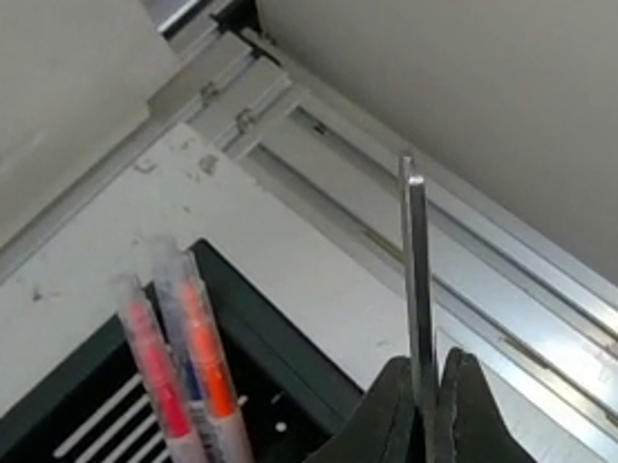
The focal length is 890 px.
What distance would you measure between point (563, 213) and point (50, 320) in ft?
0.815

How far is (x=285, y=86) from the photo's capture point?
0.502 m

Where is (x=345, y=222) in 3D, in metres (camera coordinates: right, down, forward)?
(0.020, -0.004, 0.452)

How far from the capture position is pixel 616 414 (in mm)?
367

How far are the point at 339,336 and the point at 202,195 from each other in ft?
0.354

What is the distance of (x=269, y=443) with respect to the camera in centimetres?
27.7

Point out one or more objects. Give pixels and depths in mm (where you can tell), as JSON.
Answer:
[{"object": "organizer", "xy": [52, 403], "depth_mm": 270}, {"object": "blade", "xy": [413, 256]}]

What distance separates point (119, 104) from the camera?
19.09 inches

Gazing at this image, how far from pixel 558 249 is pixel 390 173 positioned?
3.79 inches

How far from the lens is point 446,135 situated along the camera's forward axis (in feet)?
1.477

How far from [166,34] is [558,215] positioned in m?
0.234

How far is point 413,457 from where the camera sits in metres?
0.100

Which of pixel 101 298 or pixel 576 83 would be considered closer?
pixel 576 83

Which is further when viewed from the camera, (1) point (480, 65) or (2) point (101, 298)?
(2) point (101, 298)

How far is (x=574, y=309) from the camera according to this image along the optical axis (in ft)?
1.317

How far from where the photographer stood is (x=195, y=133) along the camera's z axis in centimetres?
47.7

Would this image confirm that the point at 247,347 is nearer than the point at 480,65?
Yes

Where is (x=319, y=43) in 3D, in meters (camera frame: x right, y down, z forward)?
(0.007, -0.104, 0.502)
